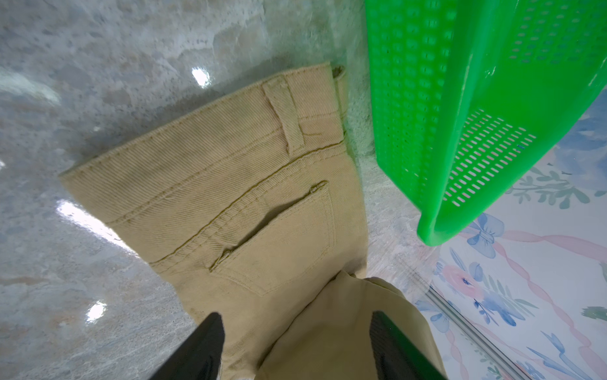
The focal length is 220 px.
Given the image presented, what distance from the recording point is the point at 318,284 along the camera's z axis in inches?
11.43

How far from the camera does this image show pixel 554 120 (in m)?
0.249

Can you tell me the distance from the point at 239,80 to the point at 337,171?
4.10 inches

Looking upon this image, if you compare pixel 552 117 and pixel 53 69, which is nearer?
pixel 53 69

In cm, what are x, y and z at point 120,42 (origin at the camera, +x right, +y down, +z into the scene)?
(-8.8, -6.6, 10.5)

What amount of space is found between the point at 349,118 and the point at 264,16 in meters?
0.104

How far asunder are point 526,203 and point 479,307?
0.434m

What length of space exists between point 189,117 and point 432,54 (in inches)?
5.21

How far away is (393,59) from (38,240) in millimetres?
241

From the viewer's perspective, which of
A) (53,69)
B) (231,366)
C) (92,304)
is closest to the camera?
(53,69)

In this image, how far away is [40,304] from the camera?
0.462 feet

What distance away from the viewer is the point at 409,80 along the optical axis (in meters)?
0.140

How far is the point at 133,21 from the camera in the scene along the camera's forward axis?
0.103 meters

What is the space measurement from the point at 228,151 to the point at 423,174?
5.64 inches

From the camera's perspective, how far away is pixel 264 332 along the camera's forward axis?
28.0 cm

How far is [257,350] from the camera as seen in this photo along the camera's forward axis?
11.59 inches

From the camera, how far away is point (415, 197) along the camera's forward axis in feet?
0.652

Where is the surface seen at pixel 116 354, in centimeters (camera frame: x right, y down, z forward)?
(-17.4, 14.3, 19.4)

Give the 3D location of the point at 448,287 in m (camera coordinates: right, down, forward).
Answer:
(0.490, 0.310, 0.750)

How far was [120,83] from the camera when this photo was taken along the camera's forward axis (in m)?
0.111

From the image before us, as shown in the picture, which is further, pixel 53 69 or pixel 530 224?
pixel 530 224

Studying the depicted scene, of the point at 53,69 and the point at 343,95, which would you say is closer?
the point at 53,69

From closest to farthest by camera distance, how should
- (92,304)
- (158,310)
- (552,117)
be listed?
(92,304) → (158,310) → (552,117)
